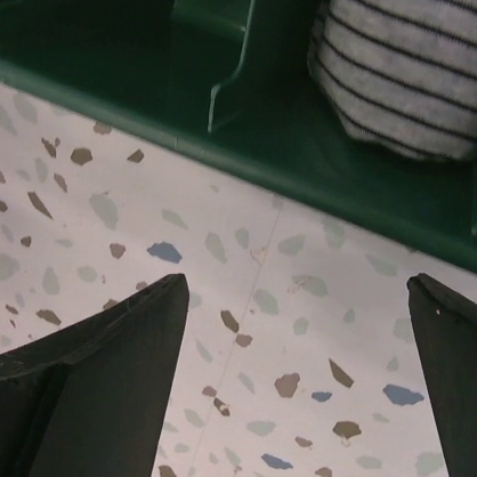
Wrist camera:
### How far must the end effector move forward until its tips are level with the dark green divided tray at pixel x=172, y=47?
About 49 millimeters along the axis.

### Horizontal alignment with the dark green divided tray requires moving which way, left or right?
Left.

